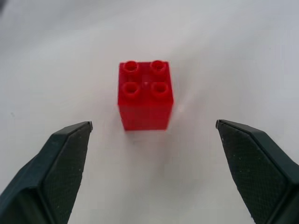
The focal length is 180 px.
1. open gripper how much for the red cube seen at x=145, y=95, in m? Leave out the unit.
0.033
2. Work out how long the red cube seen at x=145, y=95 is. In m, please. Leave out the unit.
0.049
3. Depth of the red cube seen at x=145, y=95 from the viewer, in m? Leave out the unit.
0.112
